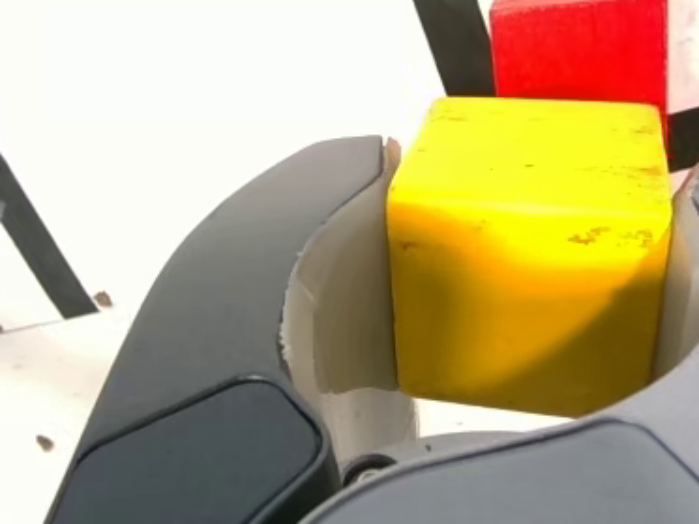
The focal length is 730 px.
1. Tell me if the yellow cube is wider than 8 centimetres. Reply YES or NO.
NO.
2. please estimate depth for the yellow cube
[centimeters] Answer in a sentence.
That's 9.8 centimetres.
